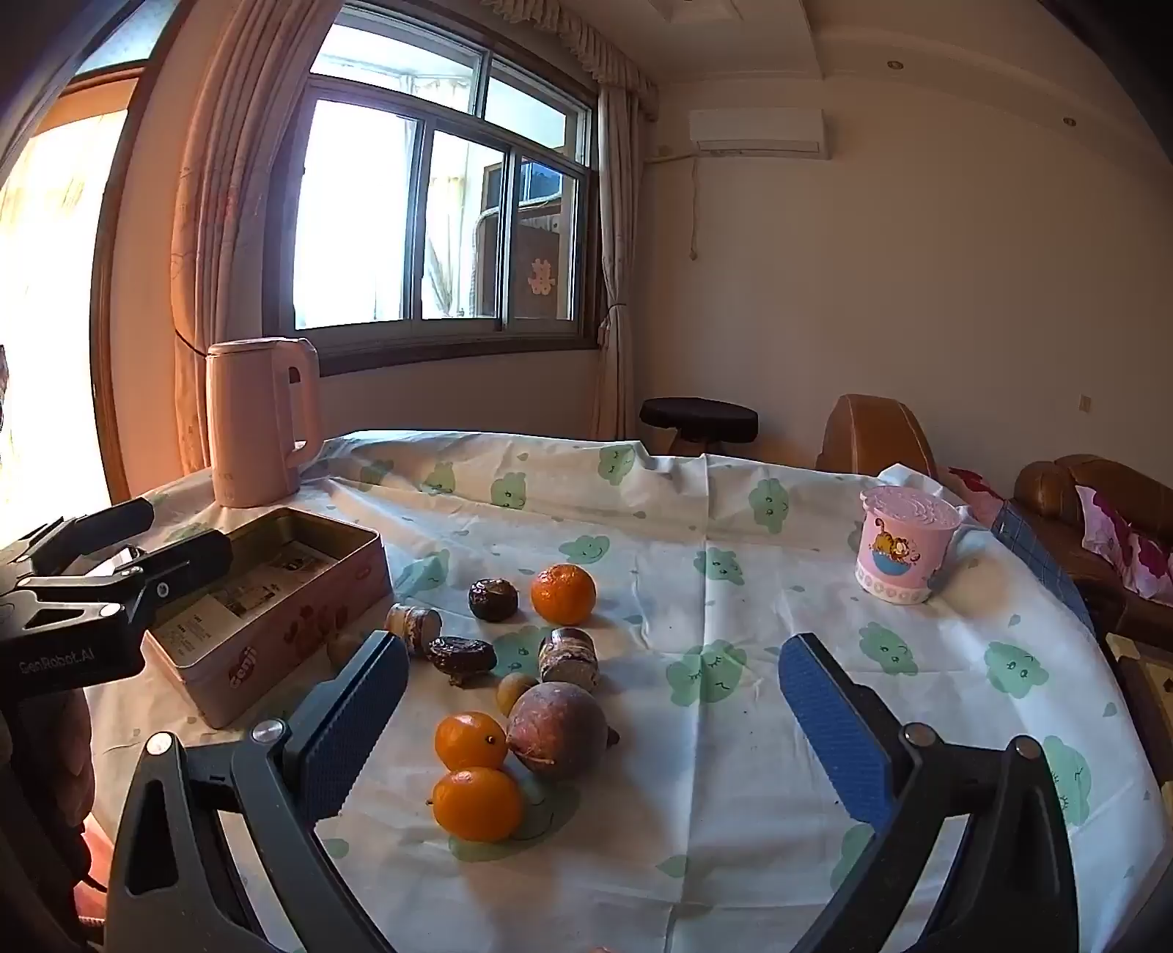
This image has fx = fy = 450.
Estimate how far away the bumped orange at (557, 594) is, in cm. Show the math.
Real size ≈ 4.5 cm
Edges: (531, 594), (595, 594)
Size in the image = 595 − 531 = 64 px
Depth = focal length × real size ÷ size in the image = 450 × 4.5 ÷ 64 = 31.6 cm
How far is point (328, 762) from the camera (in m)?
0.06
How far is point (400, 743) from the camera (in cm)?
20.0
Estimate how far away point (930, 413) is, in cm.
186.2
